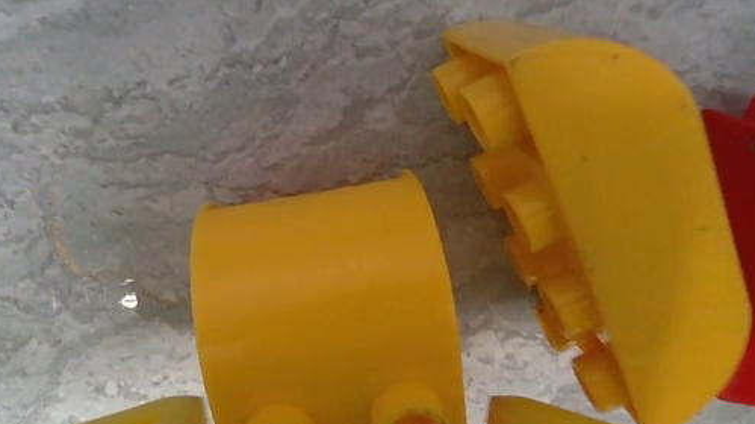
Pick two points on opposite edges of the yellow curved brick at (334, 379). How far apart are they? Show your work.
True size ~ 3.0 cm
Edges: (209, 401), (460, 359)
Size in pixels = sqrt((460 - 209)**2 + (401 - 359)**2) = 254 px
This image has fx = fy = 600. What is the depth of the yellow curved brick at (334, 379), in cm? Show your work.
Depth = focal length * true size / size in pixels = 600 * 3.0 / 254 = 7.1 cm
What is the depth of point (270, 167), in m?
0.101
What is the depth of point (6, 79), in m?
0.092
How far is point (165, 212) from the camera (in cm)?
10.2
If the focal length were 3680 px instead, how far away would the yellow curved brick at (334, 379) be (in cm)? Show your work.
Depth = focal length * true size / size in pixels = 3680 * 3.0 / 254 = 43.5 cm
